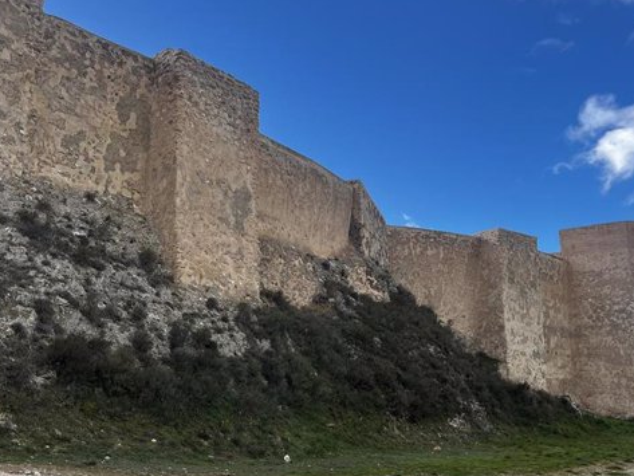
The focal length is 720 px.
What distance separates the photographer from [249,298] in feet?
78.5

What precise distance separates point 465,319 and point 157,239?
72.6 feet

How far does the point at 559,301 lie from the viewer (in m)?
44.8

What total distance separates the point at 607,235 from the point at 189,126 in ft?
103

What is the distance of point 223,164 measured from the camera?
24142 mm

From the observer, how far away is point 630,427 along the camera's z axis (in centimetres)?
3733

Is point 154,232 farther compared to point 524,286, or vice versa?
point 524,286

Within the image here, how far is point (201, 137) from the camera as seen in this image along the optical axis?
23.4 meters

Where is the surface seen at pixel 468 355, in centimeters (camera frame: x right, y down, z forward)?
(707, 553, 3397)

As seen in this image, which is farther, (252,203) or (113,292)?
(252,203)

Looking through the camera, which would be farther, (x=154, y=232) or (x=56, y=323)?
(x=154, y=232)

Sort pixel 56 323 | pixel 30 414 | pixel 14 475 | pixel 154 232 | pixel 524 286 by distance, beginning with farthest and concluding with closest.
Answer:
pixel 524 286, pixel 154 232, pixel 56 323, pixel 30 414, pixel 14 475

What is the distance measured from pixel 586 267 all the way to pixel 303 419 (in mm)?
30747

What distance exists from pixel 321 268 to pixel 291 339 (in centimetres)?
703

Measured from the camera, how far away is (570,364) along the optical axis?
146 ft

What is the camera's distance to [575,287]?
45574 mm

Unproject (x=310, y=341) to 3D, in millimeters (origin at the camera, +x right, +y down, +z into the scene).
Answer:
(-234, 3489, 24252)

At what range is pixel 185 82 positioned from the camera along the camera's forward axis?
23274 millimetres

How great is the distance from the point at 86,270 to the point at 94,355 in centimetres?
360

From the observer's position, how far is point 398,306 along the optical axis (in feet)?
110

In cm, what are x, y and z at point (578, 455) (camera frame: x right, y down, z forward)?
(855, 712, 2388)

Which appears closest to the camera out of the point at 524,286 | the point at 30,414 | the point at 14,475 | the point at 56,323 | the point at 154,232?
the point at 14,475

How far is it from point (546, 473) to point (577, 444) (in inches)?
422
